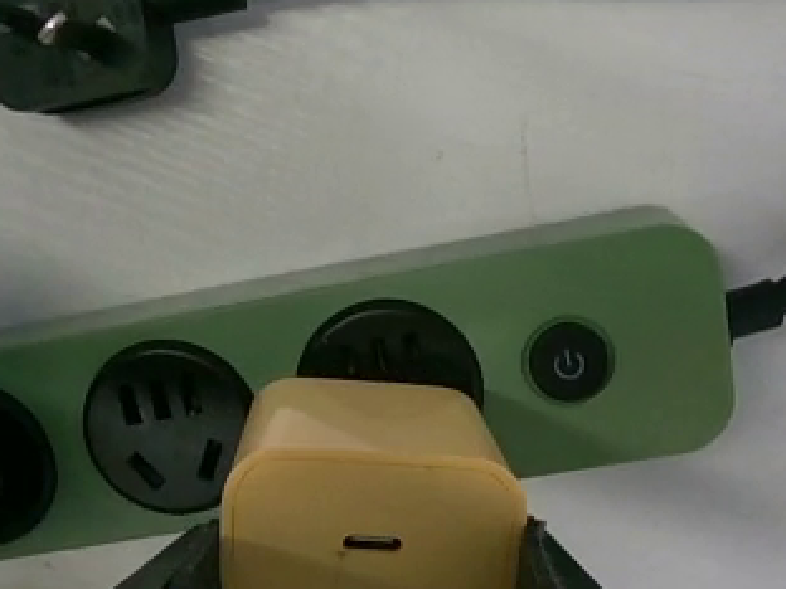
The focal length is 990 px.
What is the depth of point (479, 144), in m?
0.207
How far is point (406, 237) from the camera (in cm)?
21.4
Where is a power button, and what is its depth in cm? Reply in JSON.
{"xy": [568, 356], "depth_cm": 18.7}
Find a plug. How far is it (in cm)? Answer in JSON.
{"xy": [69, 39], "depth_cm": 18.4}
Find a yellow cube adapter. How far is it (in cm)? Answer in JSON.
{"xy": [371, 494], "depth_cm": 13.7}
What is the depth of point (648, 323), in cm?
18.4
